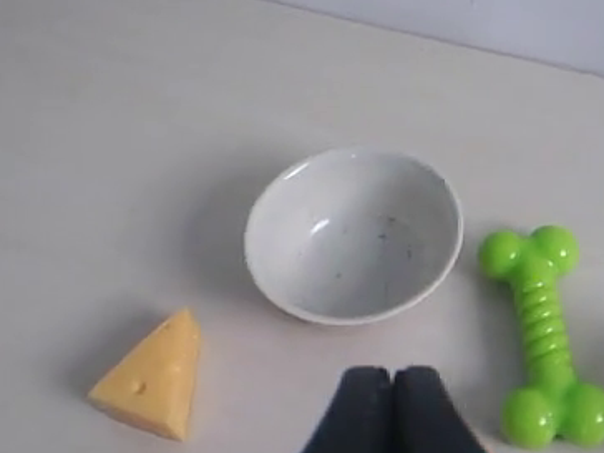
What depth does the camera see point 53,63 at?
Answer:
68.8 cm
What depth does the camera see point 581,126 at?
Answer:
55.7 cm
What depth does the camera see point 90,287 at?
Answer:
54.5 cm
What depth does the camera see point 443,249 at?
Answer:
46.5 cm
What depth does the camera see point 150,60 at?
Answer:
67.3 cm
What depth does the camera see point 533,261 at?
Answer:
46.5 cm
